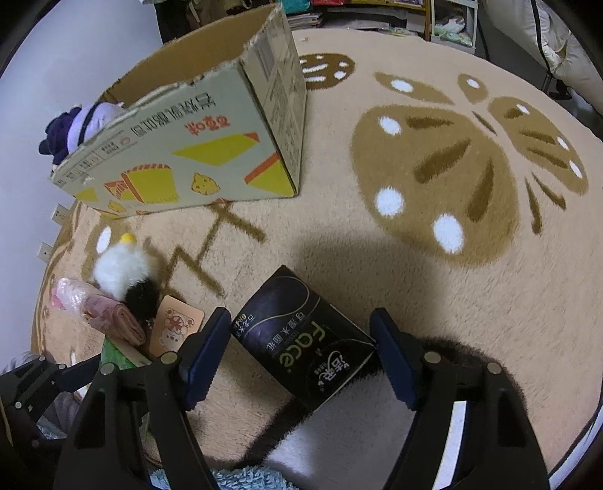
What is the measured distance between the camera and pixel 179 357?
0.073m

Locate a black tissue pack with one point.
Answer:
(305, 339)

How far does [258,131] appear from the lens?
10.6cm

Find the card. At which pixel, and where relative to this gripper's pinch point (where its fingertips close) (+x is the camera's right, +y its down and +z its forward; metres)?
(176, 328), offset (-0.091, 0.020, 0.016)

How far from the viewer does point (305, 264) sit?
0.148 metres

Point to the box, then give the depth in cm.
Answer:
(196, 150), 11.7 cm

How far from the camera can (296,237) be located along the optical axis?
6.15 inches

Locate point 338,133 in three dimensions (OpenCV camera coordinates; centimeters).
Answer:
(3.2, -9.9, 17.9)

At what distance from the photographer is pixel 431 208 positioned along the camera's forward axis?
0.141 m

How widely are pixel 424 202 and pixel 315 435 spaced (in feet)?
0.554

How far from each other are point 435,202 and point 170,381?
179mm

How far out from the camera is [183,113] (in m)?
0.089

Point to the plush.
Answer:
(75, 127)

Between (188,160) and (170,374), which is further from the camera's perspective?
(188,160)

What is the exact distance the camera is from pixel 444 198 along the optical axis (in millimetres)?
141

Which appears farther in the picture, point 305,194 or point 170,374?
point 305,194

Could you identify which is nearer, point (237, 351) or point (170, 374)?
point (170, 374)

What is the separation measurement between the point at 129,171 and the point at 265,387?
0.176 metres

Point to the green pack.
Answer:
(112, 354)

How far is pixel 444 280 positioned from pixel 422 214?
4.7 centimetres

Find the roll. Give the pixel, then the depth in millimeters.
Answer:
[109, 316], 119 millimeters

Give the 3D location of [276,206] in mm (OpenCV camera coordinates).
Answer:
(-18, -32, 168)

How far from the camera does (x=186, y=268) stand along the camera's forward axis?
0.167m
